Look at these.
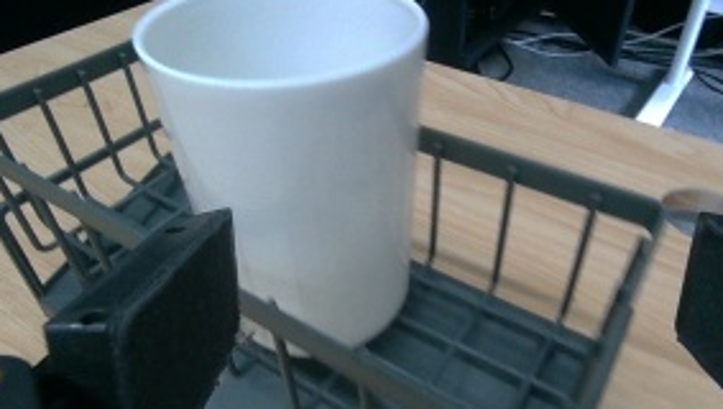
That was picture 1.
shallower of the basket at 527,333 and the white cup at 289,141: The white cup
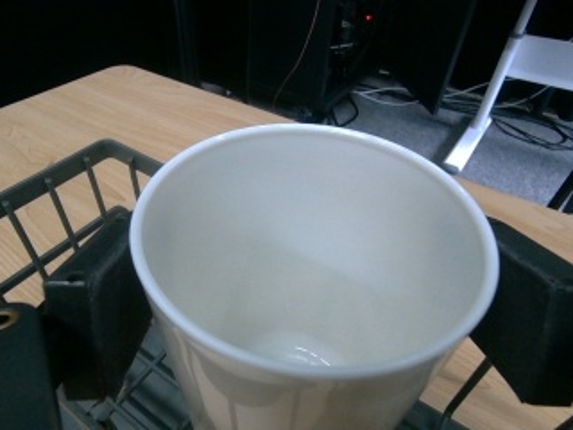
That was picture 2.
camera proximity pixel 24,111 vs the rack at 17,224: The rack at 17,224
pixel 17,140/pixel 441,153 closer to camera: Pixel 17,140
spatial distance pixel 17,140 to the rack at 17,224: 0.269 meters
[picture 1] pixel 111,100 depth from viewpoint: 0.432 meters
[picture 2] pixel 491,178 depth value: 1.370 meters
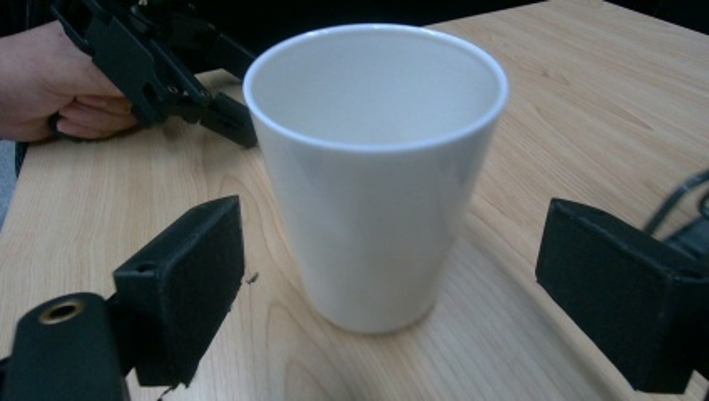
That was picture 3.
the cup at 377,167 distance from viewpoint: 0.081 meters
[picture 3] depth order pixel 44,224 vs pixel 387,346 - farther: Pixel 44,224
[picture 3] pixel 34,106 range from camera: 0.223 meters
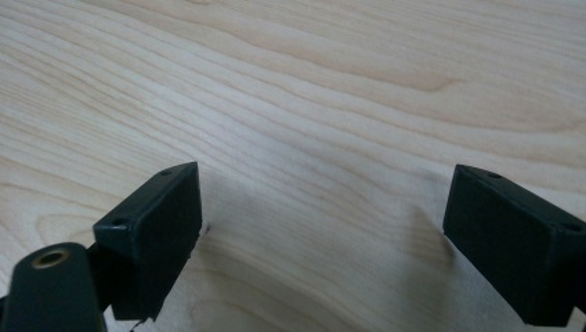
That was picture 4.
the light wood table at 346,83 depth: 0.135 meters
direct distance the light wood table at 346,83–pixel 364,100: 0.012 meters
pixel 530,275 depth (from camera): 0.064 meters
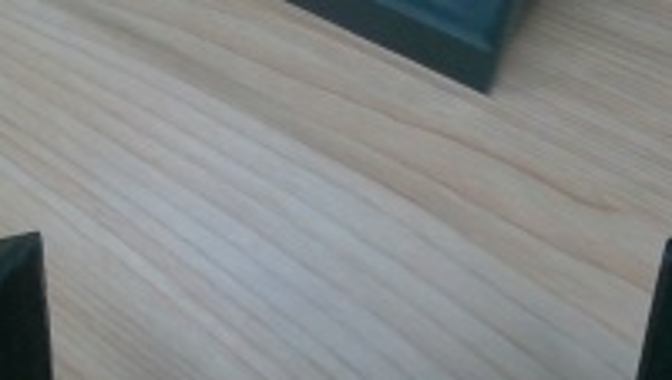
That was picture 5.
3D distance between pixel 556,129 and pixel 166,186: 0.096 meters
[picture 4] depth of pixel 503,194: 0.070 meters
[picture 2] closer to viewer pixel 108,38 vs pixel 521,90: Pixel 108,38
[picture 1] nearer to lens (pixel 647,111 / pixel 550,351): Pixel 550,351
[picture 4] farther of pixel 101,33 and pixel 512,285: Pixel 101,33
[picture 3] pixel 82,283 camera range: 0.176 meters
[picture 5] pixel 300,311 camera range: 0.152 meters
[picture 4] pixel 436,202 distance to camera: 0.109 meters
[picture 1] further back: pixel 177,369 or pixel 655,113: Pixel 655,113
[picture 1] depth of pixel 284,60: 0.183 meters
